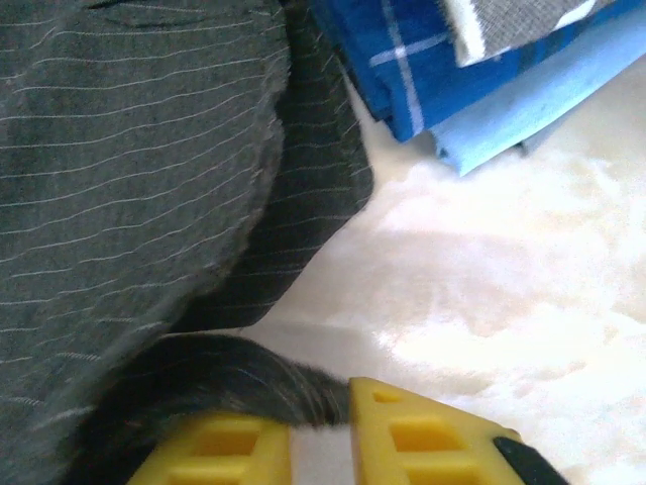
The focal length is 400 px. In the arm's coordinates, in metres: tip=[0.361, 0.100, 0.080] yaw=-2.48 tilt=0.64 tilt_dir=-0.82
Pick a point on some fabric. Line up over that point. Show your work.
Fabric: at (159, 186)
Going straight down, the gripper lands at: (334, 364)
Gap right in the image ≈ -0.070 m
Gap up in the image ≈ 0.071 m
Image right, in the arm's axes = (cos(yaw), sin(yaw)) = (cos(-2.48), sin(-2.48)) = (-0.789, -0.614)
Image up, in the arm's axes = (-sin(yaw), cos(yaw)) = (0.614, -0.789)
Move = gap right × image right + gap up × image up = -0.070 × (-0.789, -0.614) + 0.071 × (0.614, -0.789) = (0.099, -0.013) m
Goal = tip + move = (0.361, 0.100) + (0.099, -0.013) = (0.460, 0.087) m
Length of the move = √(0.099² + (-0.013)²) = 0.100 m
Lined up before moving (within 0.02 m)? 0.100 ≥ 0.02, so no
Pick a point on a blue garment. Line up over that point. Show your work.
Blue garment: at (394, 42)
Going straight down, the gripper lands at: (334, 364)
Gap right in the image ≈ 0.023 m
Gap up in the image ≈ 0.105 m
Image right, in the arm's axes = (cos(yaw), sin(yaw)) = (cos(-2.48), sin(-2.48)) = (-0.789, -0.614)
Image up, in the arm's axes = (-sin(yaw), cos(yaw)) = (0.614, -0.789)
Move = gap right × image right + gap up × image up = 0.023 × (-0.789, -0.614) + 0.105 × (0.614, -0.789) = (0.046, -0.097) m
Goal = tip + move = (0.361, 0.100) + (0.046, -0.097) = (0.407, 0.003) m
Length of the move = √(0.046² + (-0.097)²) = 0.107 m
Lined up before moving (within 0.02 m)? 0.107 ≥ 0.02, so no
